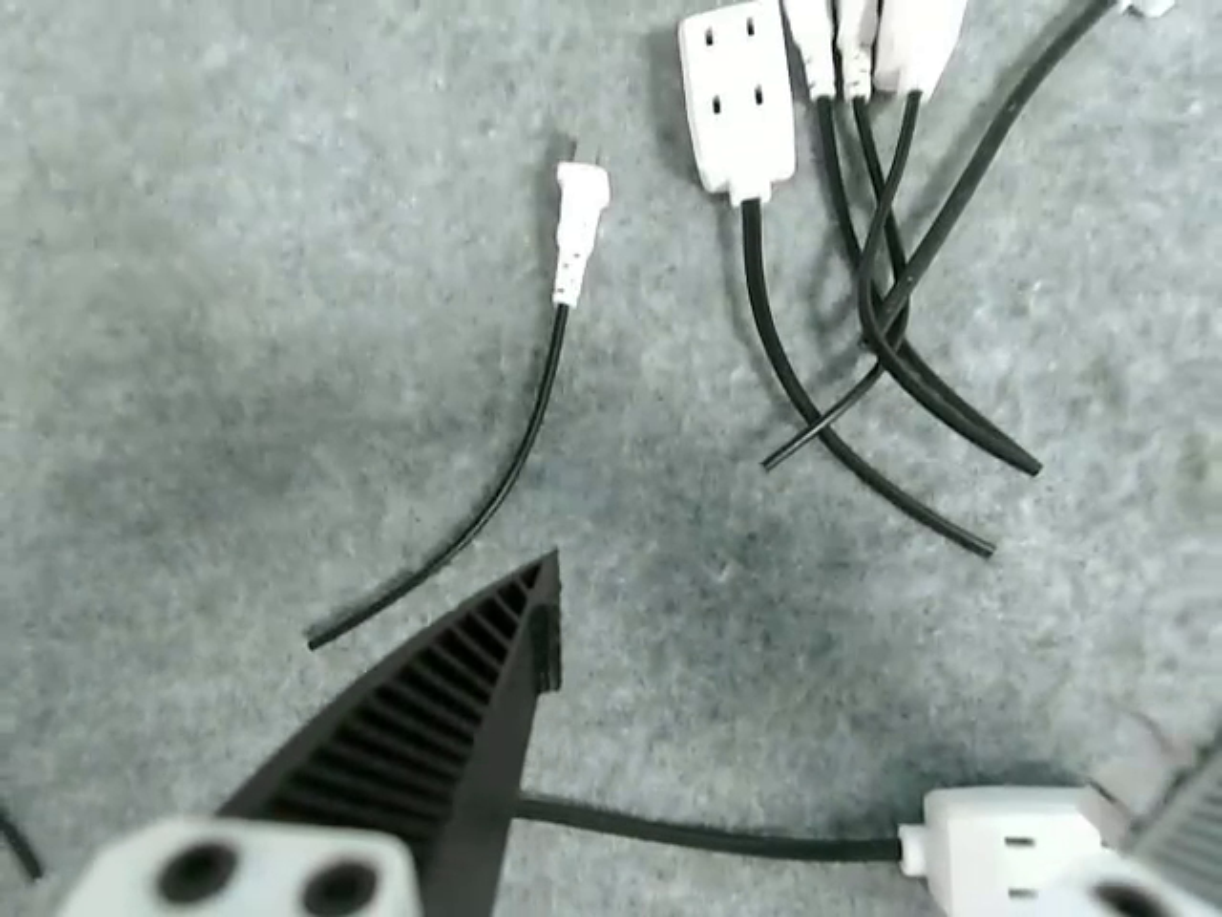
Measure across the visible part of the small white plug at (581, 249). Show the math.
Physical size ≈ 3.7 cm
Opposite edges: (579, 297), (585, 160)
Apparent size = √((585 - 579)² + (297 - 160)²) = 137 px
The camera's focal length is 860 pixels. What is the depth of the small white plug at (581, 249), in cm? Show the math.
Distance = focal length · physical size / apparent size = 860 · 3.7 / 137 = 23.2 cm
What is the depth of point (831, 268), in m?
0.252
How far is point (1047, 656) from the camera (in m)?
0.229
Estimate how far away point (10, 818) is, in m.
0.251
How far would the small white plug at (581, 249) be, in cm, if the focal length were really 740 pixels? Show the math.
Distance = focal length · physical size / apparent size = 740 · 3.7 / 137 = 20.0 cm
